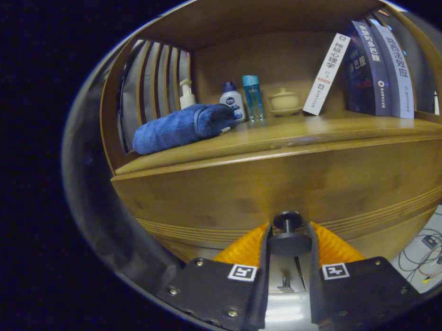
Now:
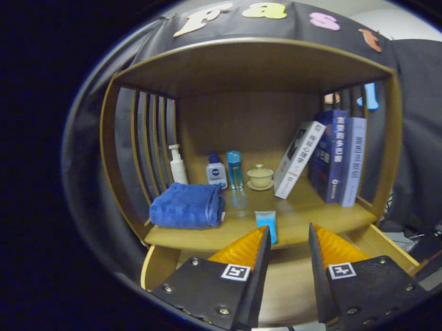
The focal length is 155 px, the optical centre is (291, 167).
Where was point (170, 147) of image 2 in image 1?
[180, 84]
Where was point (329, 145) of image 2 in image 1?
[360, 50]
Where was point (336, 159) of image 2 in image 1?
[373, 58]
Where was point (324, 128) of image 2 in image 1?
[349, 38]
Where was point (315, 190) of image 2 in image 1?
[359, 110]
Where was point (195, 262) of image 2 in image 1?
on the gripper
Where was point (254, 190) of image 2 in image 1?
[278, 116]
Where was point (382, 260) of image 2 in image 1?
on the gripper
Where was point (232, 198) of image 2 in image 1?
[248, 125]
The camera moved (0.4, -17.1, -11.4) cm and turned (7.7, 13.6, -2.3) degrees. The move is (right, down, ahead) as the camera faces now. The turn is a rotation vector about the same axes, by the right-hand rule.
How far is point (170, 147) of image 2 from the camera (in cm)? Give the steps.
Match in image 1: (180, 84)
Lens distortion: too large to triangulate
Depth by eye ≈ 35.4 cm
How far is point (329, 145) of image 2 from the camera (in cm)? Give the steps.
Match in image 1: (360, 50)
Lens distortion: too large to triangulate
Depth by eye ≈ 36.2 cm
